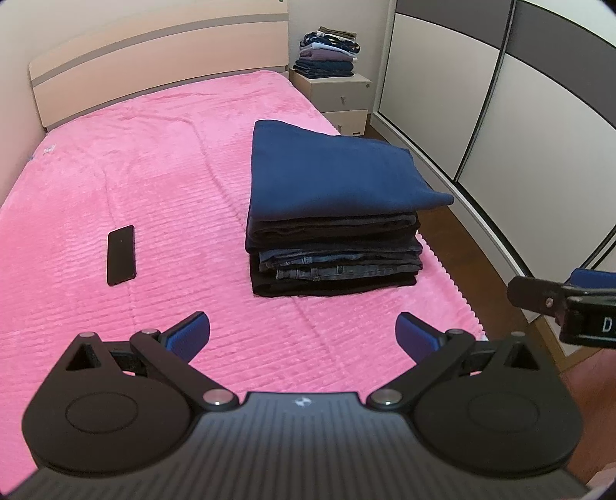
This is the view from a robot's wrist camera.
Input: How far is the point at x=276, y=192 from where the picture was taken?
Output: Estimated at 16.5 inches.
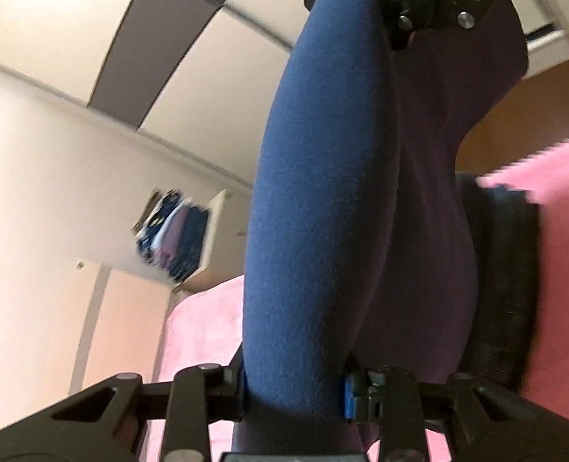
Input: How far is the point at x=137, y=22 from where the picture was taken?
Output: Estimated at 43.8 inches.
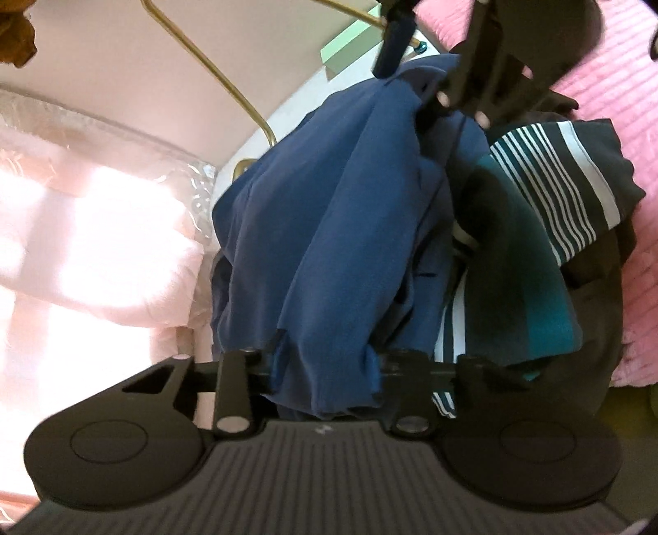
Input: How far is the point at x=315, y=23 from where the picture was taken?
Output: Estimated at 21.8 inches.
